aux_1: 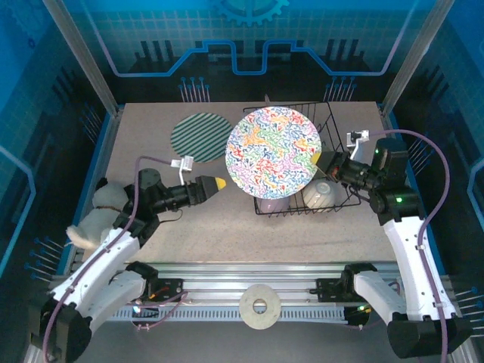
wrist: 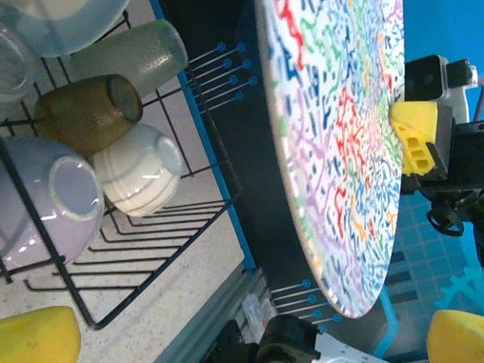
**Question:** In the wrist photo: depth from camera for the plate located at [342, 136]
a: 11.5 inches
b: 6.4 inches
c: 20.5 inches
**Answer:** b

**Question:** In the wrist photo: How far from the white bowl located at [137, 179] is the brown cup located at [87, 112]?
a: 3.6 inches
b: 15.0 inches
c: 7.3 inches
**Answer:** a

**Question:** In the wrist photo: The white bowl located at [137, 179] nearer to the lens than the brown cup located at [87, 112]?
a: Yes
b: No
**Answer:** b

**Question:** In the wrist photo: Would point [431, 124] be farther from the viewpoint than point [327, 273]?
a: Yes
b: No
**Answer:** a

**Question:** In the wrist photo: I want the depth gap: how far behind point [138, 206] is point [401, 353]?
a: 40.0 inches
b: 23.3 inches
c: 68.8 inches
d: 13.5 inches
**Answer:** d

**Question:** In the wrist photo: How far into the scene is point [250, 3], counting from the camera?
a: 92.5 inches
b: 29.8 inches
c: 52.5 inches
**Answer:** b

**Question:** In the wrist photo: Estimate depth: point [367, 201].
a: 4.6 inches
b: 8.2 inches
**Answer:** b

